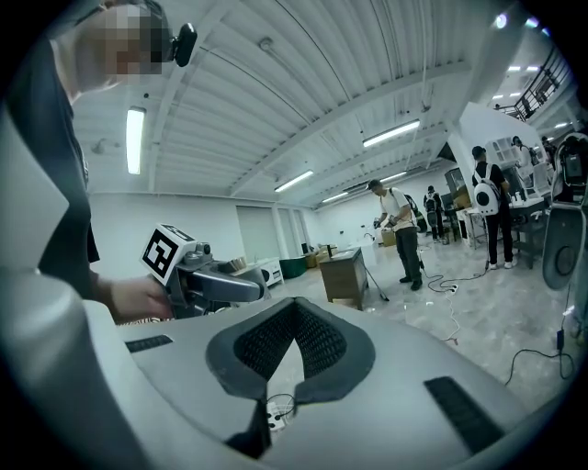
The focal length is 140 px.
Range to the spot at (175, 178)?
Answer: Looks like 92.8 inches.
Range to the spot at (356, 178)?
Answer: Looks like 199.6 inches.
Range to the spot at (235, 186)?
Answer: Looks like 134.7 inches.
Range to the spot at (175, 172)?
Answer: Looks like 85.3 inches.
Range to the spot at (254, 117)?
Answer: Looks like 65.3 inches.
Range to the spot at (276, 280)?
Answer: Looks like 154.3 inches.
